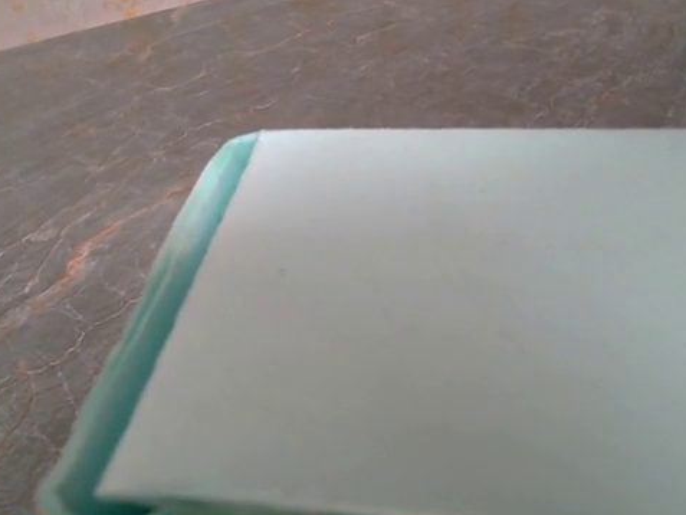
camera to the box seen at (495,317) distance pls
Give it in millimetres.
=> About 59 mm.
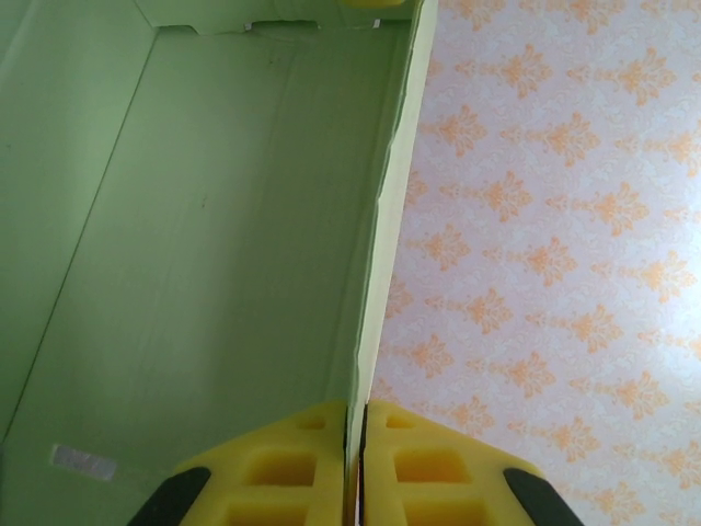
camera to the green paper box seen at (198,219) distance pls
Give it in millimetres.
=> About 130 mm.
